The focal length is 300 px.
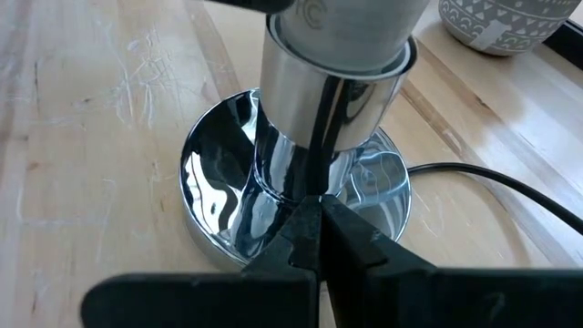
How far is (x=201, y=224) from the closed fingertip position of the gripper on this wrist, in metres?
0.051

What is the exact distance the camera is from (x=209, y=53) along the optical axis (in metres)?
0.241

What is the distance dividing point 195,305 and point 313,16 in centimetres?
7.2

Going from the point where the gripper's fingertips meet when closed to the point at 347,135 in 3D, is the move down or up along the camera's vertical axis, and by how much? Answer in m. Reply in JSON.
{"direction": "up", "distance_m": 0.028}

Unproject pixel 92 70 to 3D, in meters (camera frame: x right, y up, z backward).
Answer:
(-0.144, 0.069, -0.214)

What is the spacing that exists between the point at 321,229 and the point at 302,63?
4.8 cm

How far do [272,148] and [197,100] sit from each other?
0.404ft

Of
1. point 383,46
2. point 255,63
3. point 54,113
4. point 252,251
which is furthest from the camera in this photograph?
point 255,63

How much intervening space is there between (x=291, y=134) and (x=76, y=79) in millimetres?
192

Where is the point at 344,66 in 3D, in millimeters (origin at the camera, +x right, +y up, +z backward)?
(16, 28, -84)

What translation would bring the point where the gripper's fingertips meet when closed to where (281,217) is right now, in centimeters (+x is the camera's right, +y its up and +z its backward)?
(-1.4, -0.4, -1.7)

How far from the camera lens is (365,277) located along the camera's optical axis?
5.9cm

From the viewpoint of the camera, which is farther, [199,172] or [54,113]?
[54,113]

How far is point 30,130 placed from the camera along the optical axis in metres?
0.179

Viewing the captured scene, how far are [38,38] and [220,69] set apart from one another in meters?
0.139

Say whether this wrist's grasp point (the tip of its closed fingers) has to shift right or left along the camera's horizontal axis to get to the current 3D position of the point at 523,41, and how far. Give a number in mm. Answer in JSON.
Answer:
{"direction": "right", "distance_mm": 195}

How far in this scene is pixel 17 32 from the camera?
0.733 ft

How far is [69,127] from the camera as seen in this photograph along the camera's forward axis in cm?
18.5

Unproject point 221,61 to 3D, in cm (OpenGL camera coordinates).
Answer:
(-5.5, 8.3, -23.8)

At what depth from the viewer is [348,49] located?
0.266ft

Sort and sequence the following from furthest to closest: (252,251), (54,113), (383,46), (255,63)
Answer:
(255,63) → (54,113) → (252,251) → (383,46)

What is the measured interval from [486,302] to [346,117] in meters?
0.066

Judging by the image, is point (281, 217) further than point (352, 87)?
Yes

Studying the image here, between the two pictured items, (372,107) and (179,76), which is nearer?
(372,107)

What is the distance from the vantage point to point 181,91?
0.704ft

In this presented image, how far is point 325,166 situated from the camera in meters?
0.108

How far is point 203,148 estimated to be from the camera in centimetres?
14.4
